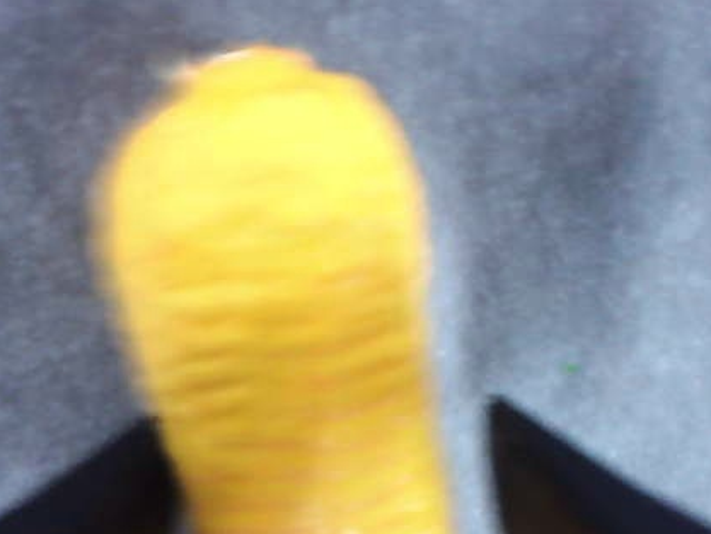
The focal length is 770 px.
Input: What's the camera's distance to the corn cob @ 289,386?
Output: 4.1 in
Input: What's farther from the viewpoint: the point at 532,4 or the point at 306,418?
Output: The point at 532,4
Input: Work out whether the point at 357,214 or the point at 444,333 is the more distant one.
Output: The point at 444,333
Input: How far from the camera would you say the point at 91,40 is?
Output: 4.8 in
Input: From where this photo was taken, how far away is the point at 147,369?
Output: 4.3 in
